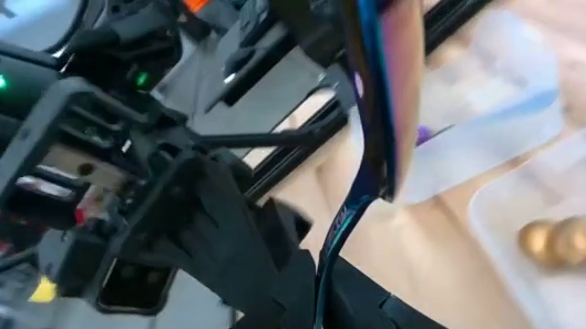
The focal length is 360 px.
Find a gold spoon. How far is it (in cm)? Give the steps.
Position in the image: (561, 243)
Edge pixels: (578, 216), (583, 262)
Size in the image = sqrt((583 - 578)**2 + (262 - 216)**2) = 46 px
Physical size ~ 3.7 cm
Depth = focal length * physical size / size in the image = 360 * 3.7 / 46 = 29.0 cm
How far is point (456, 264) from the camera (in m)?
0.352
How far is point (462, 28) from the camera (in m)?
0.546
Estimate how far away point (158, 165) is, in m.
0.156
